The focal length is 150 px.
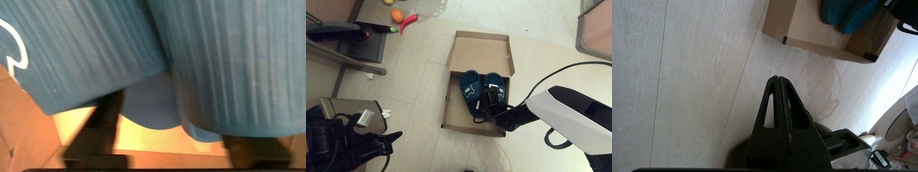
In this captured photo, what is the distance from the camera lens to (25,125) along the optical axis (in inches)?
8.80

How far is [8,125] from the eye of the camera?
208 mm

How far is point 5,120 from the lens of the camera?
203mm

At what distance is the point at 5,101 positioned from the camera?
196mm

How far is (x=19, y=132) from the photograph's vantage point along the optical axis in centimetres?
22.0
